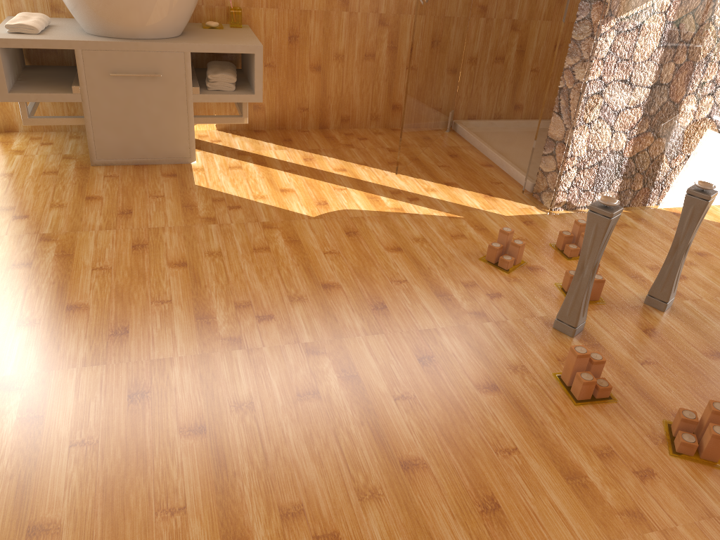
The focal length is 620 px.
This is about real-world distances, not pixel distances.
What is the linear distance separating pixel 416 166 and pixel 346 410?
1.89 metres

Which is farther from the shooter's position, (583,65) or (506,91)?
(506,91)

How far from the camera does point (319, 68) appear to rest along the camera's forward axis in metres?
3.52

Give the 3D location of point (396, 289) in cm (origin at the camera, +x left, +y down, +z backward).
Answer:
(-13, 7, -224)

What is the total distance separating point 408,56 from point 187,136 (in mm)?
1413

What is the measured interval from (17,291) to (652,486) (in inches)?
77.2

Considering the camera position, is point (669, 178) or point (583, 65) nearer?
point (583, 65)

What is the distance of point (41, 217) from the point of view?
247 centimetres

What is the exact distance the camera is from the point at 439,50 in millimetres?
3211

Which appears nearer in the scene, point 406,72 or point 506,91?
point 406,72

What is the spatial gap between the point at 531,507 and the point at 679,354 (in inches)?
35.9

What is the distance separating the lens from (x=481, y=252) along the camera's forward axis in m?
2.53

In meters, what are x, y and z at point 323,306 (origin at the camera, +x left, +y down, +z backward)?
(0.12, 0.12, -2.10)

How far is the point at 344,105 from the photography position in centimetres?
367

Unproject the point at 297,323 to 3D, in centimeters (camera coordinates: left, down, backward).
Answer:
(20, 17, -201)

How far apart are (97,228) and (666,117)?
98.3 inches

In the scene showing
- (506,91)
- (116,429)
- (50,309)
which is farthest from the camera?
(506,91)

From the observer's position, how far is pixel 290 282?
222 centimetres

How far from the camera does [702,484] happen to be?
157 centimetres

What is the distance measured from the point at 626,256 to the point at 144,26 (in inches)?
90.4

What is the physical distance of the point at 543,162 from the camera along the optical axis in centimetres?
292

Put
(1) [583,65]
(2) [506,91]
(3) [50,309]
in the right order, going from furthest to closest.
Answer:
(2) [506,91] > (1) [583,65] > (3) [50,309]

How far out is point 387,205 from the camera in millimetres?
2849
